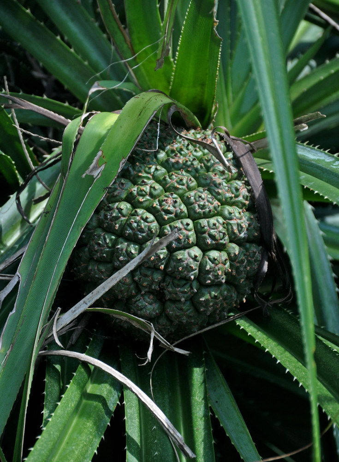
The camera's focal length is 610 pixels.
<question>Please work out how wide the green segmented fruit @ (198,245) is.</question>
<answer>16.1 centimeters</answer>
